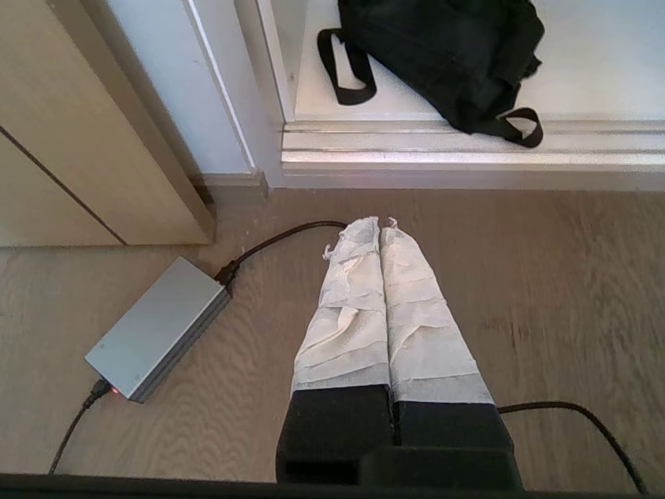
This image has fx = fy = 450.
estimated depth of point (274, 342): 731 millimeters
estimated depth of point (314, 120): 839 millimeters
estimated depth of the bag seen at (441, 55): 767 millimeters
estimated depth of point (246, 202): 848 millimeters
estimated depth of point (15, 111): 498 millimeters
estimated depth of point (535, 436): 653 millimeters
